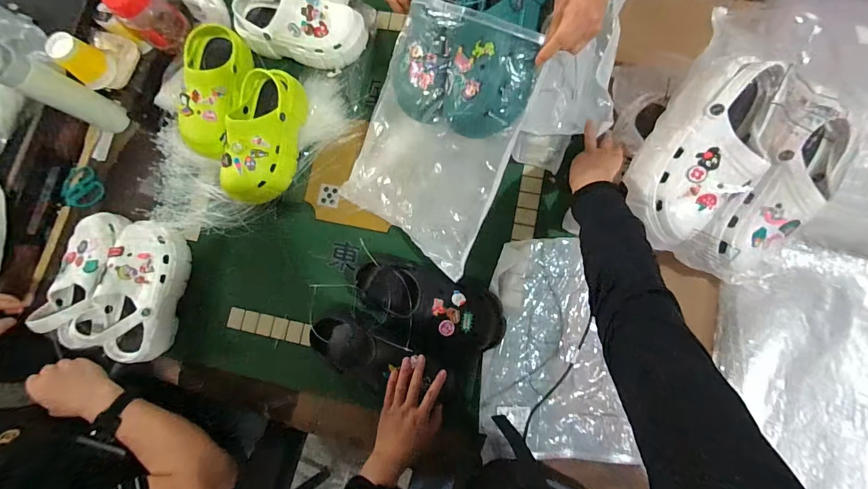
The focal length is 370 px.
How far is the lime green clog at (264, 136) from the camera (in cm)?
70.9
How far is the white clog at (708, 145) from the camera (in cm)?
54.8
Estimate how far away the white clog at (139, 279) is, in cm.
69.4
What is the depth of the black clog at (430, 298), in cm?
63.4
